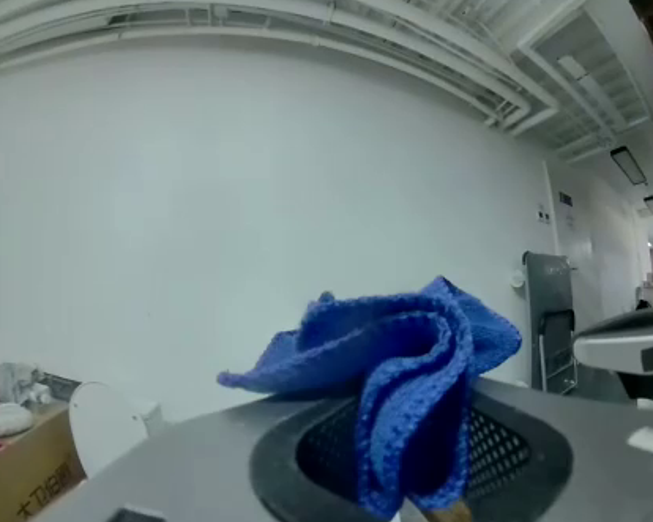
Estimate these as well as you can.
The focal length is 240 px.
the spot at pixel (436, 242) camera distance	1280 mm.
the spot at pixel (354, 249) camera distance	1194 mm.
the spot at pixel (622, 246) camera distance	1910 mm.
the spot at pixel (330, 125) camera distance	1258 mm.
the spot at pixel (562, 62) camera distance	772 mm.
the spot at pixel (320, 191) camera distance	1203 mm.
